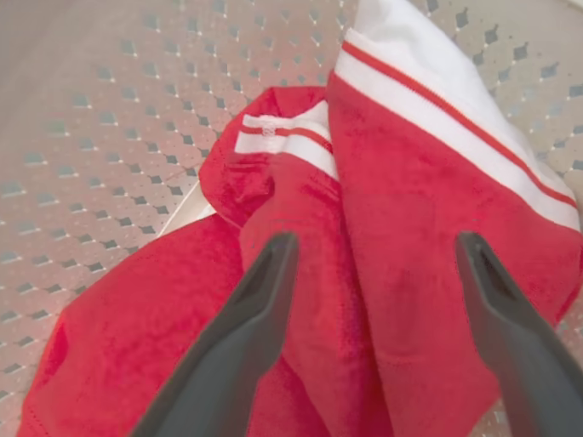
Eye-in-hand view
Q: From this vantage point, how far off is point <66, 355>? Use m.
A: 0.220 meters
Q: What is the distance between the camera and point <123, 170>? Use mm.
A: 213 millimeters
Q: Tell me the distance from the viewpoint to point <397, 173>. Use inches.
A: 5.7 inches
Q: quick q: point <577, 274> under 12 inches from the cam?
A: yes
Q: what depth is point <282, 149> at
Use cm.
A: 17.2 centimeters
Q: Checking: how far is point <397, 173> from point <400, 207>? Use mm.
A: 12 millimeters
